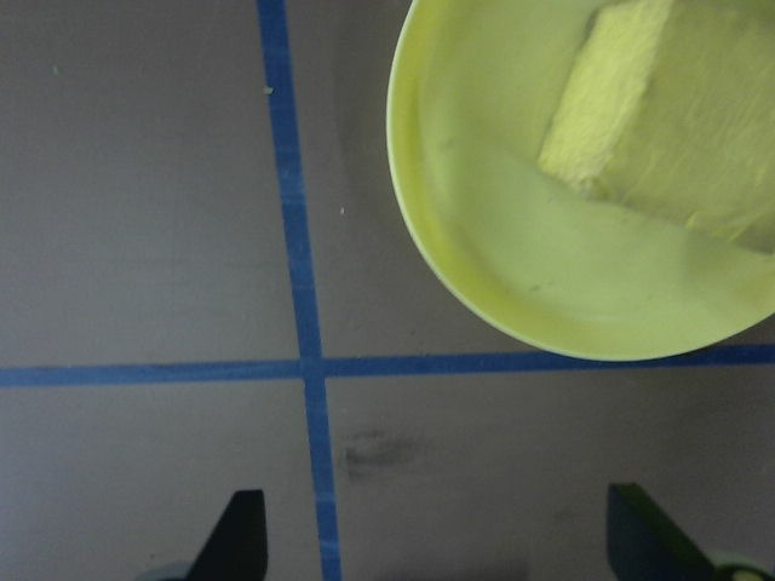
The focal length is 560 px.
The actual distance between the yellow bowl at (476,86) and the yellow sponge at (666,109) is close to 7.6 cm.
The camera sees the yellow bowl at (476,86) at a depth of 20.7 cm.
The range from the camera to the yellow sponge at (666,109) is 15.0 cm.
